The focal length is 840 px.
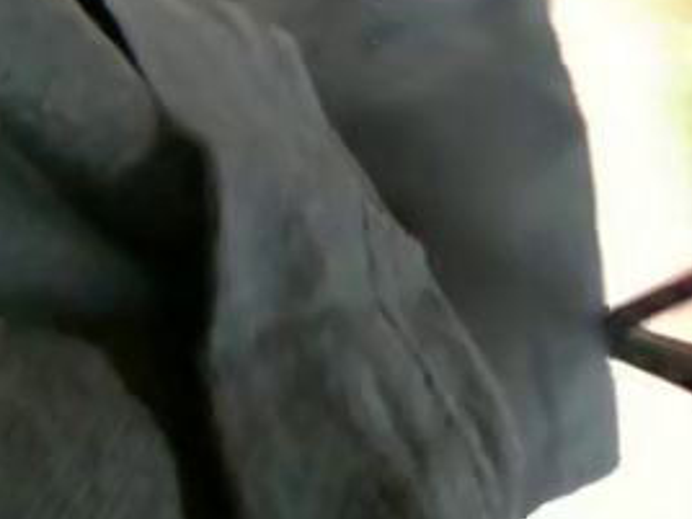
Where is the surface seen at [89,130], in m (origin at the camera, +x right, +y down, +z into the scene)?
(-0.059, -0.030, 0.193)

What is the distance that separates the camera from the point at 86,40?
19.4 cm

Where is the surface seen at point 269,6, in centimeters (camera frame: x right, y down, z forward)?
(-2.6, -8.6, 28.0)

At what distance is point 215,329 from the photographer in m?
0.19

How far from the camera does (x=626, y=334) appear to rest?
0.31 m

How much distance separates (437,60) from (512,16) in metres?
0.04

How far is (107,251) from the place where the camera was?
20.6 centimetres

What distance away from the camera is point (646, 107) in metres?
0.38

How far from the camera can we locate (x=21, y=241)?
0.649 ft

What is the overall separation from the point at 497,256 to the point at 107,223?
179 millimetres

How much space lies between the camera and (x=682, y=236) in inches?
16.02

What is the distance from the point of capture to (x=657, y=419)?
40.9 cm

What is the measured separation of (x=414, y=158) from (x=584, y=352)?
12.4cm

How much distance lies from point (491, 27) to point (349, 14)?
0.07m

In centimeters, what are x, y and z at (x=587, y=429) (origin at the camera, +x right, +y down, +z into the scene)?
(10.8, 7.5, 37.7)

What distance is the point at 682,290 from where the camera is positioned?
286mm
